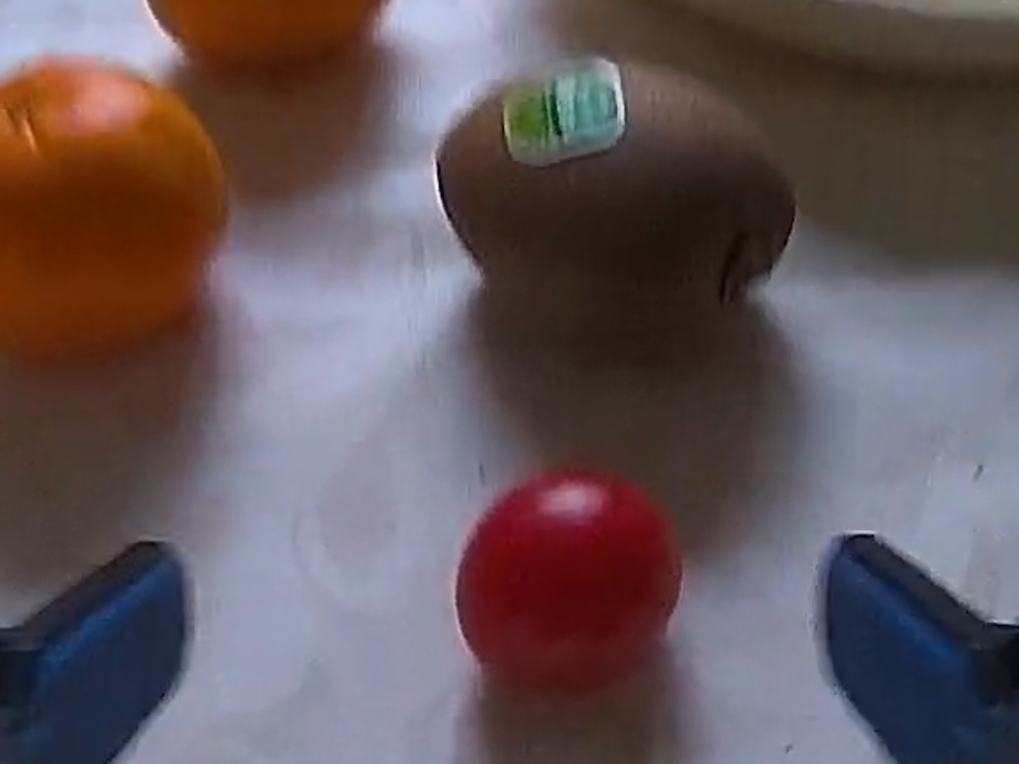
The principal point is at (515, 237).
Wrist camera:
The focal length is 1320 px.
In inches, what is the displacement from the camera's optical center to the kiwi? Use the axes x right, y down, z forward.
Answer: (0.6, -0.5, 8.2)
